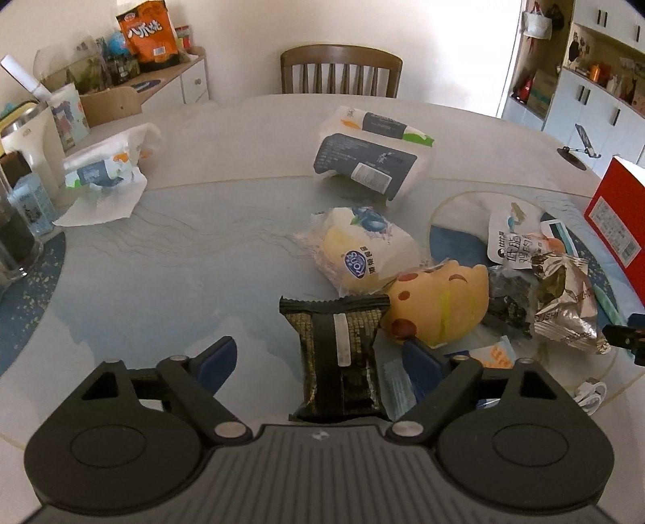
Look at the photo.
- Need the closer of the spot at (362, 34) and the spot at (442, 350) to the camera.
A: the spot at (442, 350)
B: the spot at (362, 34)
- A
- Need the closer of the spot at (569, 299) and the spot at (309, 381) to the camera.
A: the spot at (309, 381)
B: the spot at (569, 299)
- A
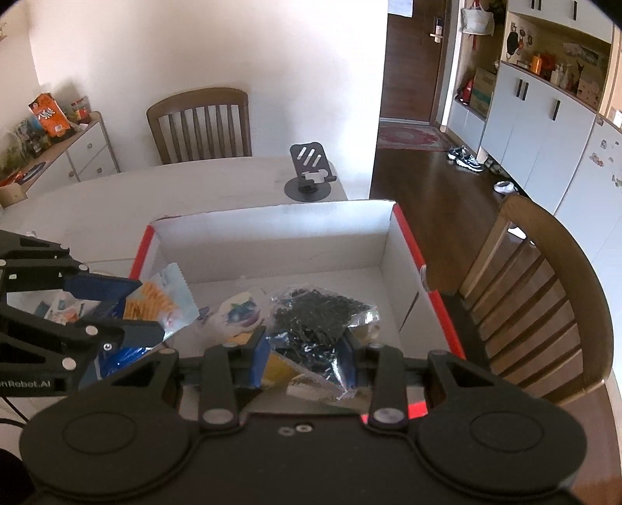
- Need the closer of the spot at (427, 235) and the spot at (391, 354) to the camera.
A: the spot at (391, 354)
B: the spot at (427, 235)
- A
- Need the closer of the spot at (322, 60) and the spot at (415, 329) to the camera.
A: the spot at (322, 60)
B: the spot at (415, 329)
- B
